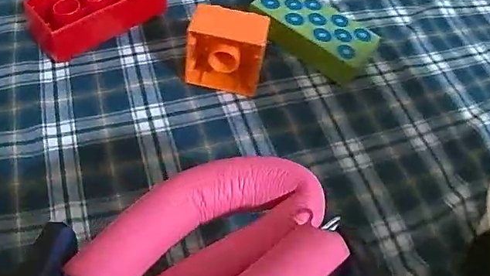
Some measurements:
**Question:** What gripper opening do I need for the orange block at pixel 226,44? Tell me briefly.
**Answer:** roughly 3.1 centimeters

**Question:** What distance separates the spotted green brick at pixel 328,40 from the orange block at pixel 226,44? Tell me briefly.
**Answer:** Just about 5.3 centimeters.

